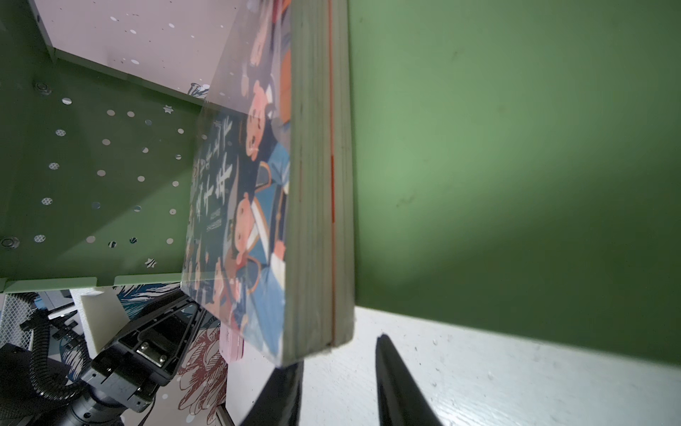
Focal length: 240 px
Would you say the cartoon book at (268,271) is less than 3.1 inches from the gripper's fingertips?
Yes
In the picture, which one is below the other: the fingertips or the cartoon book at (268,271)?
The fingertips
